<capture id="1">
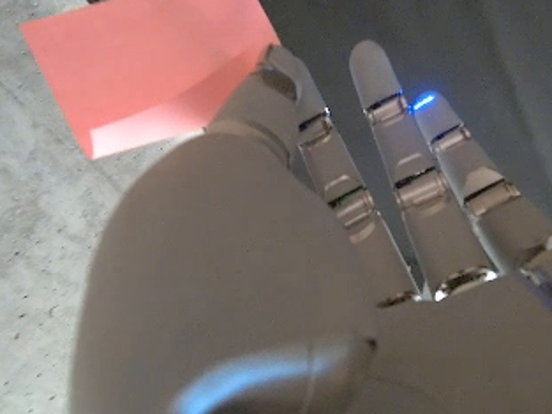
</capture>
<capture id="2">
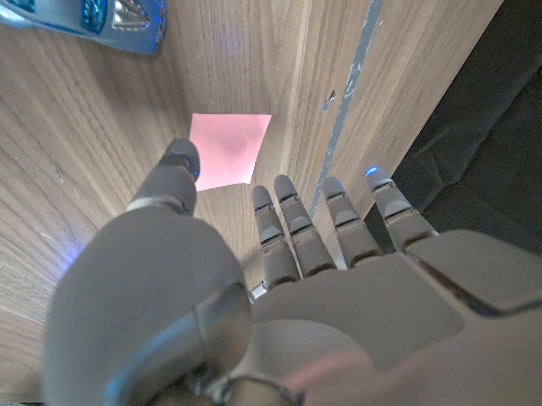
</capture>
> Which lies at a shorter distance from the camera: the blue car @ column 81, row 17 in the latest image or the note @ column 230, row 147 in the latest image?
The blue car.
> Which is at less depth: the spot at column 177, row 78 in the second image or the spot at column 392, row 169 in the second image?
The spot at column 177, row 78 in the second image.
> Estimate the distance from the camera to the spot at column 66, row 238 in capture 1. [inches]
Roughly 29.2 inches.
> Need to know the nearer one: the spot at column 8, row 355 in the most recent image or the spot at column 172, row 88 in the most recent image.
The spot at column 172, row 88 in the most recent image.
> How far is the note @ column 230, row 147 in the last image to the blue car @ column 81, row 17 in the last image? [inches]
Roughly 5.3 inches.
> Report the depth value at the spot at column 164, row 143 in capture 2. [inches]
Roughly 7.4 inches.
